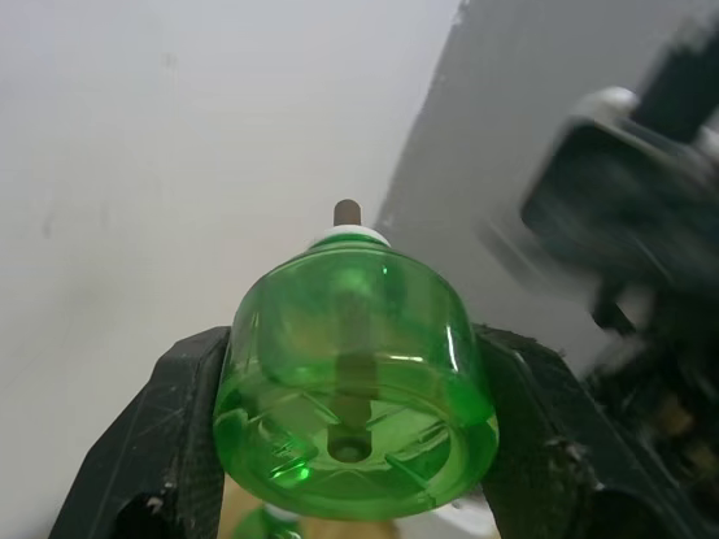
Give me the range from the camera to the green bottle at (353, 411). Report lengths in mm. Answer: 74 millimeters
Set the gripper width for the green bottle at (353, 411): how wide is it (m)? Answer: 0.048 meters
